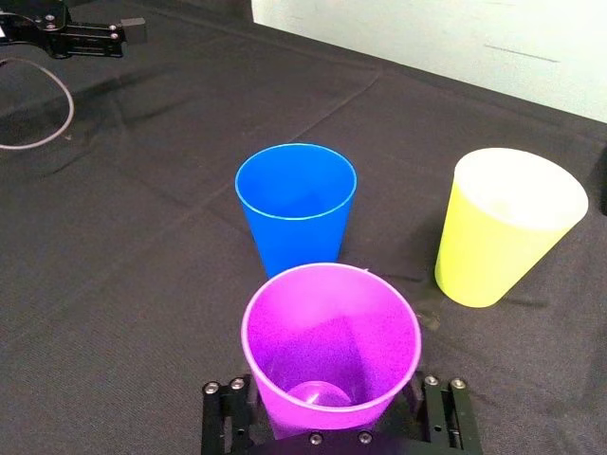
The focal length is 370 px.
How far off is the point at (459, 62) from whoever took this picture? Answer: Around 27 in
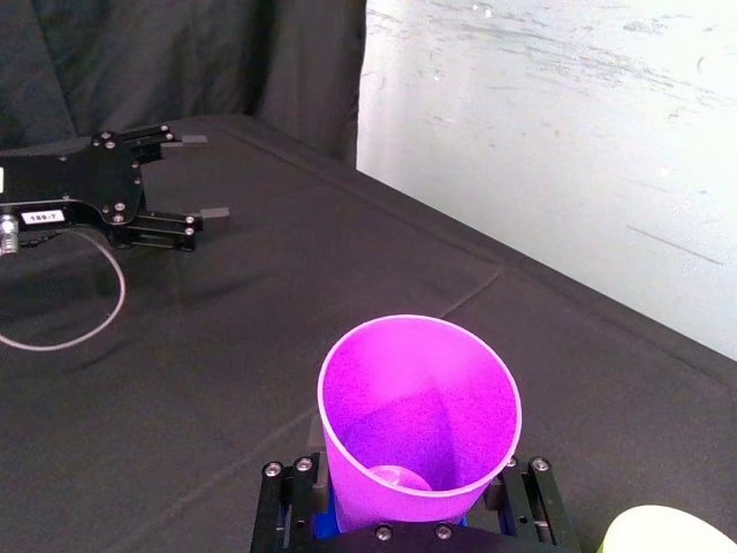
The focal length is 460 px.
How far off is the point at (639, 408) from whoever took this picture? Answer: Around 13 in
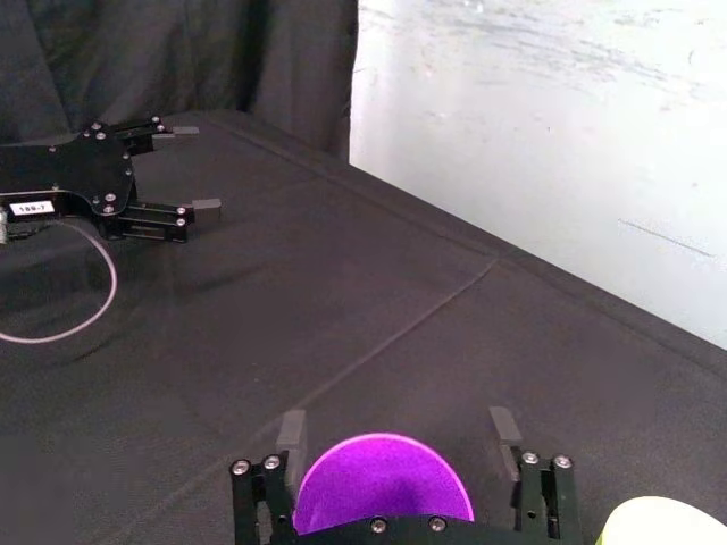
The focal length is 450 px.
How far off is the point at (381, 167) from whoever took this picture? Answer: Around 38 in
